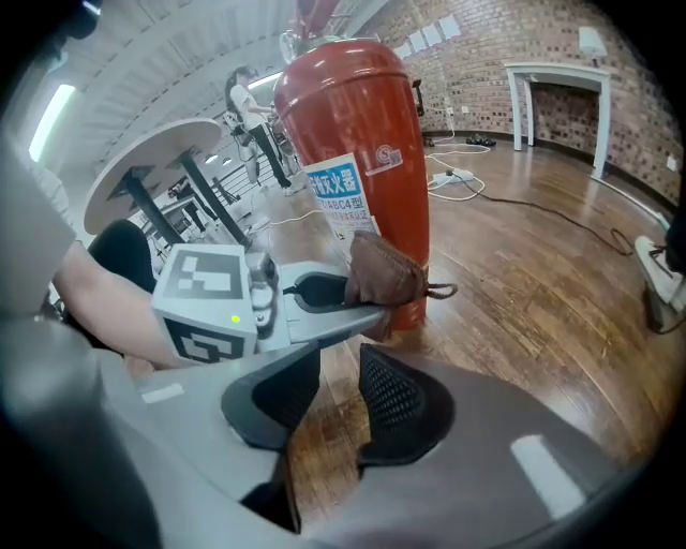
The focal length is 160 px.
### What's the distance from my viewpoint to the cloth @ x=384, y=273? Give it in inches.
I'd say 5.3 inches.

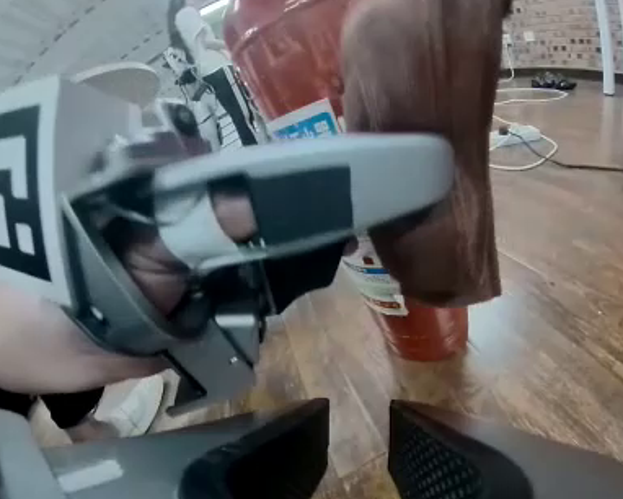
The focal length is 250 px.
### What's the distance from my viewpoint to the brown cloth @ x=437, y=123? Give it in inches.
I'd say 3.7 inches.

